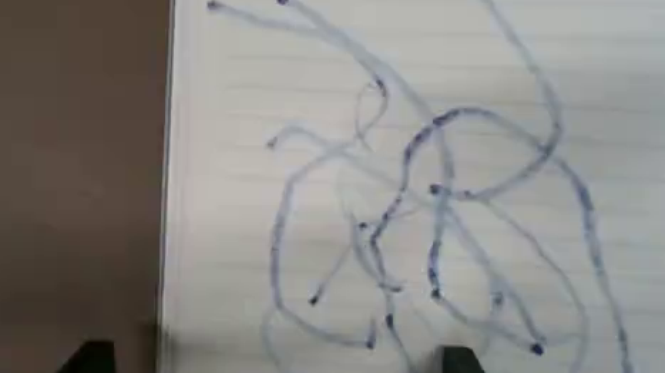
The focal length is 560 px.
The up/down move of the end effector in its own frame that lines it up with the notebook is 6.5 centimetres up.
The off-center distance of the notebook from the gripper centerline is 4.6 centimetres to the right.
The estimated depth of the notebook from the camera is 13.8 centimetres.
